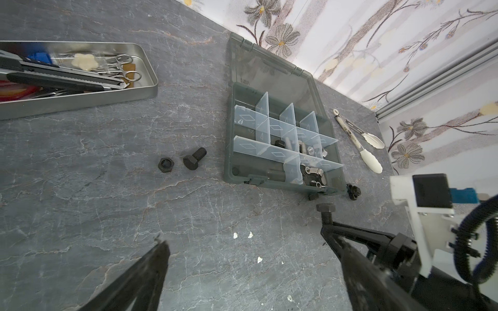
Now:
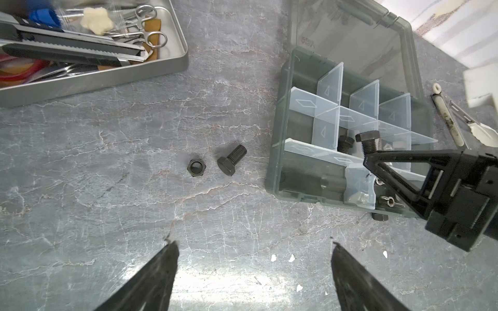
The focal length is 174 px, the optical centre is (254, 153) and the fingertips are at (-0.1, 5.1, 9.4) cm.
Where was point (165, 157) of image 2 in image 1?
[138, 158]
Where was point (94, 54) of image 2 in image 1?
[83, 82]
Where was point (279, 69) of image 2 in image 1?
[227, 98]
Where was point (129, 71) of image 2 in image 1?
[110, 95]
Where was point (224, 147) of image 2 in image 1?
[188, 150]
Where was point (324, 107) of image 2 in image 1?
[260, 120]
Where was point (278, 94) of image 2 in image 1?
[227, 114]
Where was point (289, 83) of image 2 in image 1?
[233, 103]
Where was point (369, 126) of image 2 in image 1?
[292, 132]
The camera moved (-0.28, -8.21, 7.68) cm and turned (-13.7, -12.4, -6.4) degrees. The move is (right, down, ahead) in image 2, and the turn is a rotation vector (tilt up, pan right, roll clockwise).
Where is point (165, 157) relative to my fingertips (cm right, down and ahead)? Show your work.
Same point in image 1: (138, 158)
Lens distortion: small
Corrected for the turn = (138, 158) rotated by (13.7, 12.4, 6.4) degrees = (186, 107)
Parallax in y = 107 - 157 = -50 px
Pixels from centre = 107 - 153 = -46 px
Depth = (focal length · move down - pixels from centre · move ahead) / parallax = (174 · (-8.21) - (-46) · 7.68) / (-50) = (-1428.54 - (-353.28)) / (-50) = -1075.26 / (-50) = 21.5 cm
Right of the camera = (x - centre x) · depth / focal length = (165 - 254) · 21.5 / 174 = -11.0 cm
Down from the camera = (y - centre y) · depth / focal length = (157 - 153) · 21.5 / 174 = 0.5 cm
From the fingertips = (right, down, depth) - fingertips = (-11.0, 0.5, 21.5) - (-0.1, 5.1, 9.4) = (-10.9, -4.6, 12.1) cm
Between the fingers? no
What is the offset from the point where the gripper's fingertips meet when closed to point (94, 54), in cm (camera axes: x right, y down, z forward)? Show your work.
Same point in image 1: (83, 82)
Lens distortion: small
Corrected for the turn = (83, 82) rotated by (13.7, 12.4, 6.4) degrees = (138, 28)
Parallax in x = 138 - 94 = 44 px
Pixels from centre = 138 - 254 = -116 px
Depth = (focal length · move right - pixels from centre · move ahead) / parallax = (174 · (-0.28) - (-116) · 7.68) / 44 = (-48.72 - (-890.88)) / 44 = 842.16 / 44 = 19.1 cm
Right of the camera ≈ -17.7 cm
Down from the camera ≈ -10.2 cm
From the fingertips = (right, down, depth) - fingertips = (-17.7, -10.2, 19.1) - (-0.1, 5.1, 9.4) = (-17.6, -15.3, 9.7) cm
Between the fingers? no
